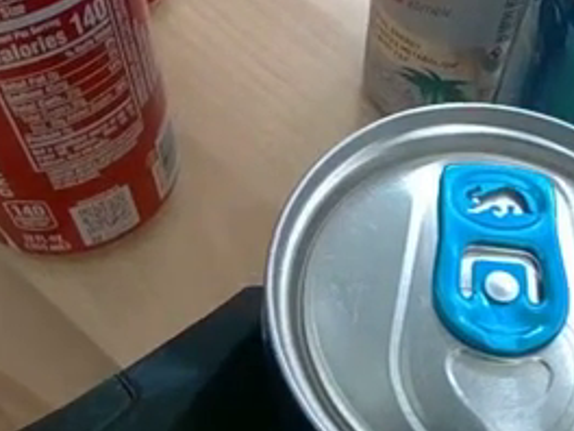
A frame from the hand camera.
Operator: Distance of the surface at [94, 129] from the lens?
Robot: 19 cm
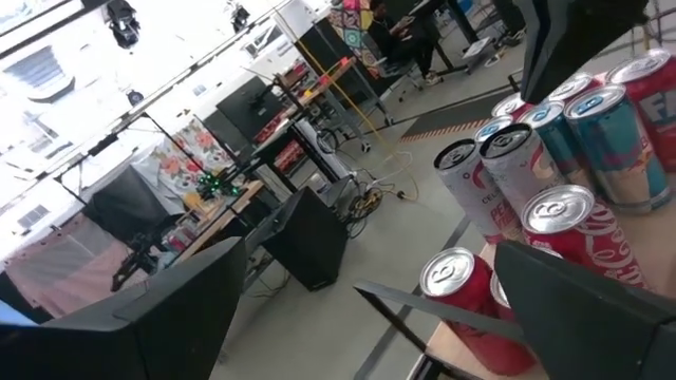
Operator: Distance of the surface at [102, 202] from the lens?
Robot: 305 cm
